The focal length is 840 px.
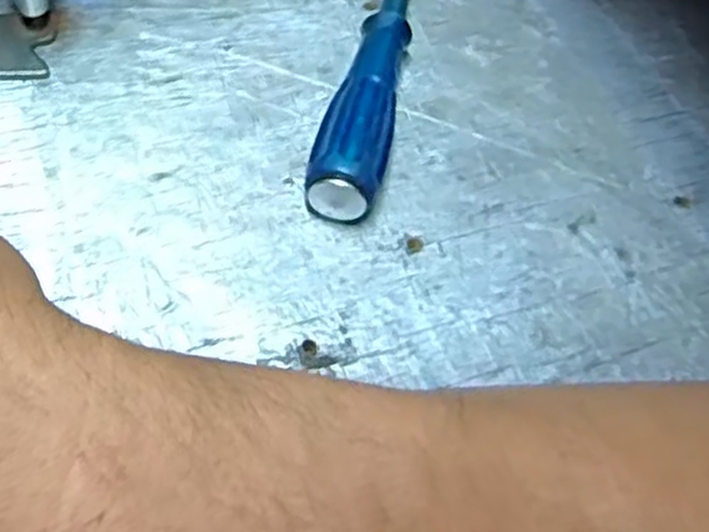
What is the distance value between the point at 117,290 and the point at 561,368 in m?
0.15

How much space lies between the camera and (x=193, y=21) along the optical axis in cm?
36.1

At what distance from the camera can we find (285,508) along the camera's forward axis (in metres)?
0.15

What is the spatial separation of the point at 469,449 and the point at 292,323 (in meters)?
0.12

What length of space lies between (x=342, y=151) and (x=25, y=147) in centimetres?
12.1

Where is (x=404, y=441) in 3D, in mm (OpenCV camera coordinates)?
(8, 31, 164)

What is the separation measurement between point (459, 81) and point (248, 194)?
0.388 feet

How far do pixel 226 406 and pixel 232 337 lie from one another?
132 millimetres

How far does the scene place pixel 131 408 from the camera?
0.14m

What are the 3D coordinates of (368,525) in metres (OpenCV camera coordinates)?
(0.001, 0.043, 0.154)

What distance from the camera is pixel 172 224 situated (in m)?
0.30

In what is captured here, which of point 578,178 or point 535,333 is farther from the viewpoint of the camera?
point 578,178

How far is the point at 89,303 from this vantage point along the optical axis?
0.28 meters

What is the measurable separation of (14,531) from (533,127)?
288 millimetres

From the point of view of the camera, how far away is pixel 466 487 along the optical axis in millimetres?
169

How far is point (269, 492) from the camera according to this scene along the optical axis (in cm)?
14.7

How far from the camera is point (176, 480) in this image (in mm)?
139

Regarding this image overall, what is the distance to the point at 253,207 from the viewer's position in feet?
1.02

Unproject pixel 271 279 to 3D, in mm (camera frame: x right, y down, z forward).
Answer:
(-30, 4, 297)
